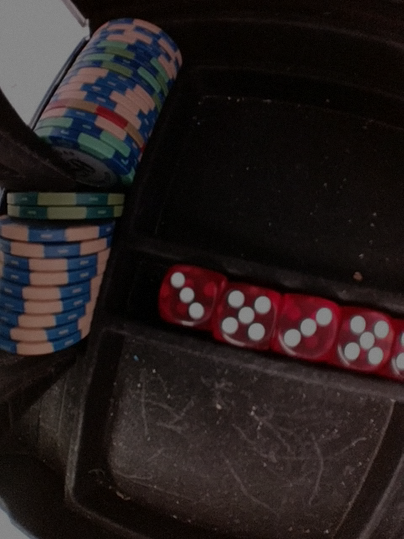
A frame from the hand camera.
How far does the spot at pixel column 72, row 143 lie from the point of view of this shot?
Roughly 6.9 cm from the viewpoint.

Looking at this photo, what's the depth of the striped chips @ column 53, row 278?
Estimated at 6.7 cm.

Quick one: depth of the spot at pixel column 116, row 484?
That's 8.4 cm.

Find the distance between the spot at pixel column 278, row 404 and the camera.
It's roughly 7.9 cm from the lens.

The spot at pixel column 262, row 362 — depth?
Estimated at 7.3 cm.

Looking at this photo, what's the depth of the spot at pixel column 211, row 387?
8.5 cm from the camera.

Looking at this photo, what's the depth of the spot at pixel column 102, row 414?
I'd say 8.6 cm.

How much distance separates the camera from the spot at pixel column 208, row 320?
Looks like 7.4 cm.

